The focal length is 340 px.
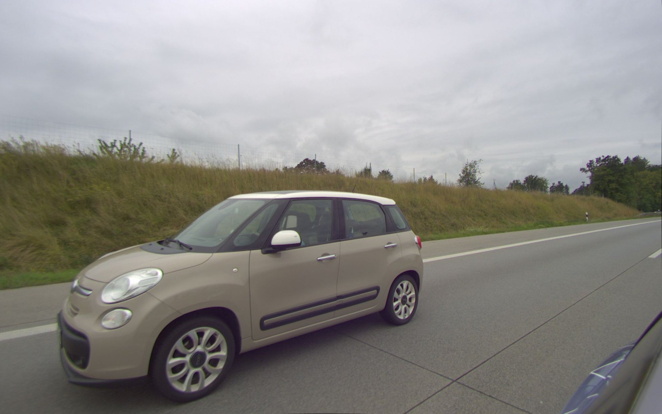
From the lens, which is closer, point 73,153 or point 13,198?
point 13,198

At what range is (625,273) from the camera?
758 cm

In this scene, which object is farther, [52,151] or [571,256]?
[52,151]

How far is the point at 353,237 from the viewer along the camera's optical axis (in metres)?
4.15

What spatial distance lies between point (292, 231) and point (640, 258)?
10.8 metres

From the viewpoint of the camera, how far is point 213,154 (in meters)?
16.6

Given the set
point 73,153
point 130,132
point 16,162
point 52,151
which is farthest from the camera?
point 130,132

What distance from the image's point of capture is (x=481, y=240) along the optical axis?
14224 mm

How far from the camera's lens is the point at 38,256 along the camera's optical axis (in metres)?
9.03

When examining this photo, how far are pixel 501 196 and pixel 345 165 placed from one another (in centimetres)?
2111

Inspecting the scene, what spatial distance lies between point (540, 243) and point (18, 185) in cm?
1830

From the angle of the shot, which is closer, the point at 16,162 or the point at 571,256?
the point at 571,256

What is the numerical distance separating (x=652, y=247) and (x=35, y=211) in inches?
802

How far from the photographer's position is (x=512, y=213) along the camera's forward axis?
31624 millimetres

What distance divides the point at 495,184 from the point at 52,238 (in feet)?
127

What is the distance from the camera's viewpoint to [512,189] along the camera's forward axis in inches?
1566

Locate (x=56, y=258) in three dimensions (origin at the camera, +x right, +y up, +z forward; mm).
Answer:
(-7200, -1435, 9124)

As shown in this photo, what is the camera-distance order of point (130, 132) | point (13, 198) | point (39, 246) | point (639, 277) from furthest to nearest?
point (130, 132) > point (13, 198) > point (39, 246) > point (639, 277)

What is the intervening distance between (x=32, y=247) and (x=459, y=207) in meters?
25.3

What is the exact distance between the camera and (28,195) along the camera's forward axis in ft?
34.5

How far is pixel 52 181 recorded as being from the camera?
11459 millimetres

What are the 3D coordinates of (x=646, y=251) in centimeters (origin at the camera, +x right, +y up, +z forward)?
(1041, -152, 1114)

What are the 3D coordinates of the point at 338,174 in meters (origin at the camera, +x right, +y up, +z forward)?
(0.72, 1.72, 21.35)
